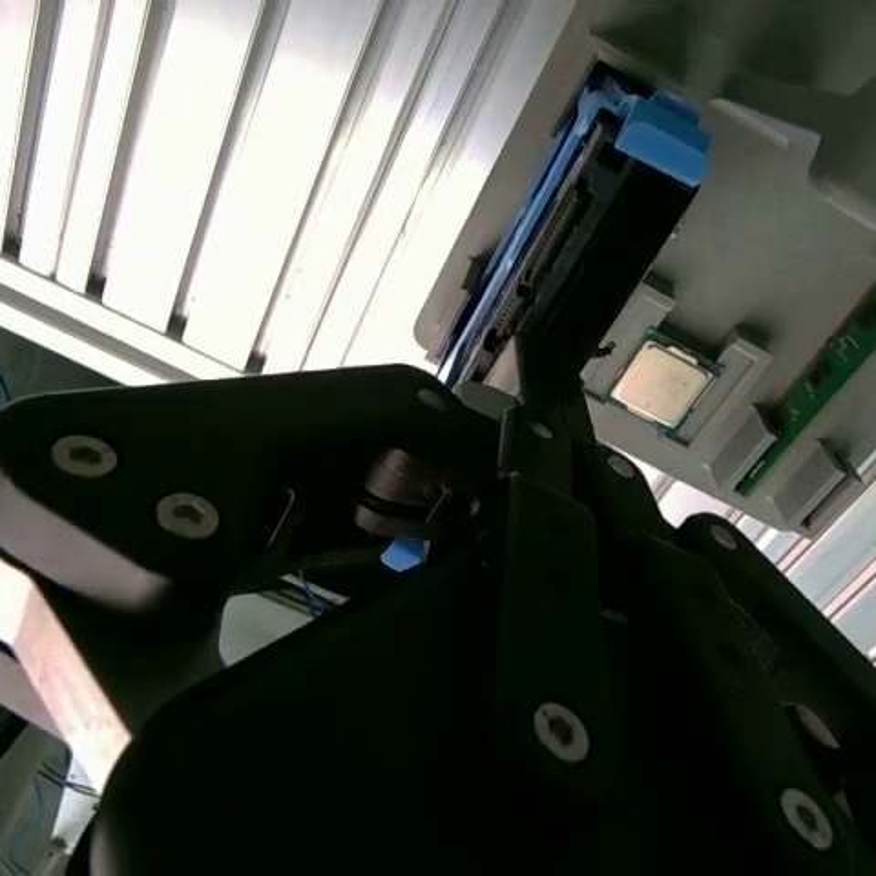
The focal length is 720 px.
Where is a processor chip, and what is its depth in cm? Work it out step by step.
Pixel: (661, 384)
Edges: (631, 362), (693, 405)
Size in the image = √((693 − 631)² + (405 − 362)²) = 75 px
Real size ≈ 3.2 cm
Distance from the camera = focal length × real size / size in the image = 720 × 3.2 / 75 = 30.7 cm
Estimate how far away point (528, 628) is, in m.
0.074
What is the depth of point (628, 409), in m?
0.309
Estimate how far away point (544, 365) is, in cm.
15.0
